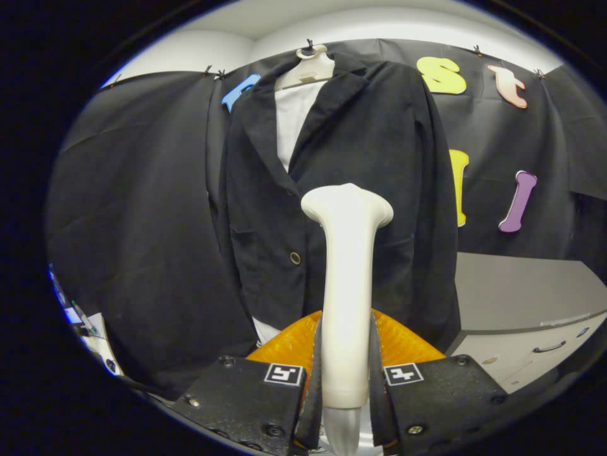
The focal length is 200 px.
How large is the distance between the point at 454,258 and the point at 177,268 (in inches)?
40.97

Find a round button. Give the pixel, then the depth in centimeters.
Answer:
[295,257], 34.2 centimeters

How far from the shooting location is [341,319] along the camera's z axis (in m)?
0.106

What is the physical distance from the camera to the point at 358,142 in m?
0.256

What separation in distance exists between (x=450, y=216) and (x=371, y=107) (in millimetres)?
223

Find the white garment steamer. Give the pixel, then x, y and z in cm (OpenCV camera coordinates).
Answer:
(347, 297), at (2.5, 4.8, 11.4)

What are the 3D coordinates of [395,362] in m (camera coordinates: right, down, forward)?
(0.038, 0.074, 0.068)

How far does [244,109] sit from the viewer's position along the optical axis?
0.332 metres

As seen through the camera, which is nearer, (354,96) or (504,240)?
(354,96)

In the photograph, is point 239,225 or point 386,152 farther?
point 239,225

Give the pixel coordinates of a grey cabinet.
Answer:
(527, 297)

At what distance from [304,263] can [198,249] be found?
2.681ft

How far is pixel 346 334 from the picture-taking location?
0.099 meters

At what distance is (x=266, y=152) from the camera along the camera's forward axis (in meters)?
0.315

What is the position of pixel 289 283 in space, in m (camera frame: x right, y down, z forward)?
(-0.030, 0.116, 0.366)

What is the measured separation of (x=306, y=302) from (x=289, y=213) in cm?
19.0

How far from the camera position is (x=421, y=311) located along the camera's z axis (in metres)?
0.282

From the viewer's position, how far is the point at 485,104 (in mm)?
352

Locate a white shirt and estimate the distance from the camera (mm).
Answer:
(290, 121), 297 mm

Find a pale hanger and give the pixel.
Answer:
(309, 68)

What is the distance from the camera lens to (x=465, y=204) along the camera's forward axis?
54.6 centimetres

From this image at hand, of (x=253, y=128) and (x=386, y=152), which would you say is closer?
(x=386, y=152)

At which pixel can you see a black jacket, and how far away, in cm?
(375, 145), 24.9 cm
